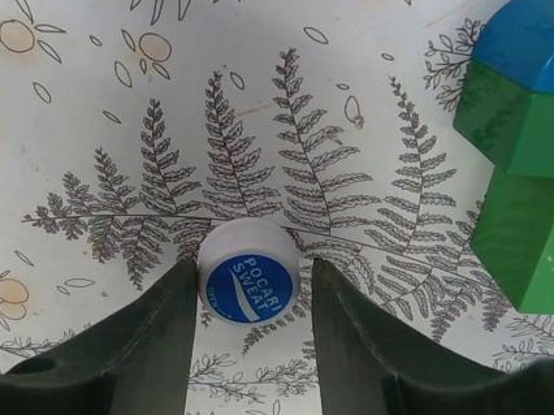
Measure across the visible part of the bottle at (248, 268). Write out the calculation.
Actual size ≈ 3.2 cm
Edge pixels: (248, 217), (248, 325)
Size in pixels = 325 - 217 = 108 px
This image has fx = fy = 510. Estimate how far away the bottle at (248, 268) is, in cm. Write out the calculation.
Distance = focal length × actual size / size in pixels = 510 × 3.2 / 108 = 15.1 cm
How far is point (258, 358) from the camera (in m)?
0.178
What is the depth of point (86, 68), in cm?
12.9
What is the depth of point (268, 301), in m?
0.147
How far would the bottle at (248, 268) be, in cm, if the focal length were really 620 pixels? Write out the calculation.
Distance = focal length × actual size / size in pixels = 620 × 3.2 / 108 = 18.4 cm
